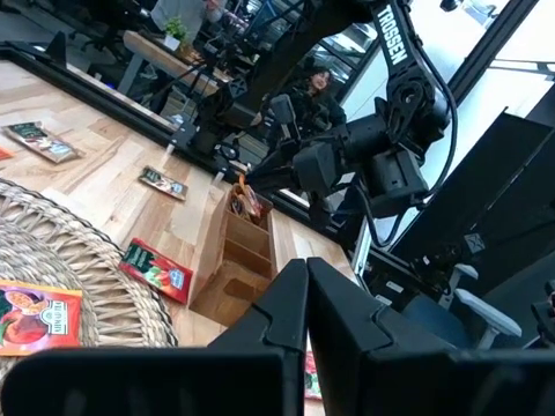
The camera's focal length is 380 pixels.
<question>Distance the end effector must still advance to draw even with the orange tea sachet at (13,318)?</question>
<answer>10.7 centimetres</answer>
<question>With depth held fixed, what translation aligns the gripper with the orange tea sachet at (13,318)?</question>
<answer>left 18.2 centimetres and down 9.4 centimetres</answer>
